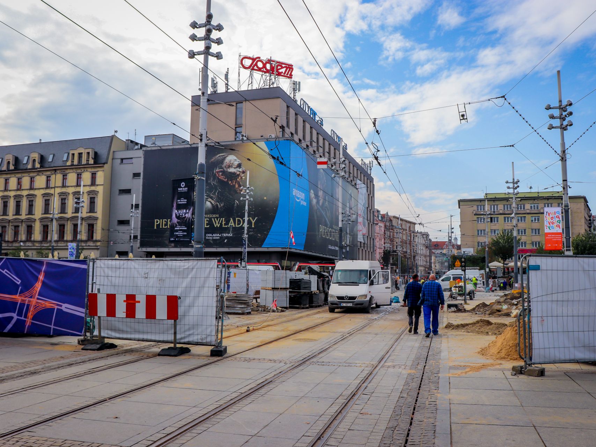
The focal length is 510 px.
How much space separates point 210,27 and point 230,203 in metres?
40.5

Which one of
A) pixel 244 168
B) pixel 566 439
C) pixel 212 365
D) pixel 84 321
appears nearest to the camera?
pixel 566 439

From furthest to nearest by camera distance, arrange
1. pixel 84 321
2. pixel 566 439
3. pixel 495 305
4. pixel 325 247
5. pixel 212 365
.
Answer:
pixel 325 247, pixel 495 305, pixel 84 321, pixel 212 365, pixel 566 439

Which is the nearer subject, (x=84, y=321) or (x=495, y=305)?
(x=84, y=321)

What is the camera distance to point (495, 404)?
6.37 metres

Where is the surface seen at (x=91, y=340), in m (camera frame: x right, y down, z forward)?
(-4.46, 2.53, 11.15)

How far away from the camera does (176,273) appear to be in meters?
10.6

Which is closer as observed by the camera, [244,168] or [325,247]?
[244,168]

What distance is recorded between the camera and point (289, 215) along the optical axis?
54026mm

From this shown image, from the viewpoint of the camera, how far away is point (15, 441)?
5.03 meters

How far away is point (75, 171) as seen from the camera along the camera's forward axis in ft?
219

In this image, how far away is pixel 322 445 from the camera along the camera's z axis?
5.00m

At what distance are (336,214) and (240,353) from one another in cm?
5838

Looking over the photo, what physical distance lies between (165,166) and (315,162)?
17.7 meters

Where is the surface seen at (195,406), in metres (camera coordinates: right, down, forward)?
(-1.29, 2.29, 6.42)

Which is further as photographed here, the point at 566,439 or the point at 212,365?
the point at 212,365

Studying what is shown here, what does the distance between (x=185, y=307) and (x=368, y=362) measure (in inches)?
151

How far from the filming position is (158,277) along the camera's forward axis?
1077cm

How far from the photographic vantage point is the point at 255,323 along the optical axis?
18.2 m

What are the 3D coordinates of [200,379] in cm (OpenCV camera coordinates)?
(-153, 246, 808)

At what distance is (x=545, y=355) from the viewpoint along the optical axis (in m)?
8.22

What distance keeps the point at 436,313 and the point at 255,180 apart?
41.8 m

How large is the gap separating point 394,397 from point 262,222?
157 ft
